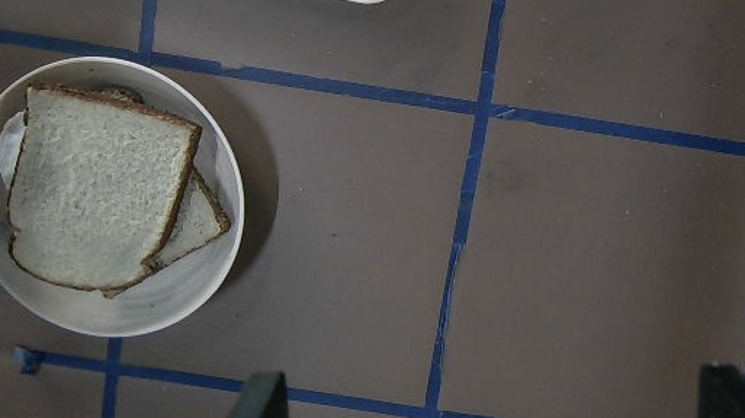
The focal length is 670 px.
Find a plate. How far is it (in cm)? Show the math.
Position in the image: (156, 304)
Opposite edges: (107, 58), (107, 335)
Apparent size = 335 − 58 = 277 px
Physical size ≈ 20.3 cm
Distance from the camera = focal length × physical size ÷ apparent size = 670 × 20.3 ÷ 277 = 49.1 cm
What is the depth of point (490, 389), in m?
0.516
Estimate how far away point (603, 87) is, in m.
0.486
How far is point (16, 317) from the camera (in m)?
0.510
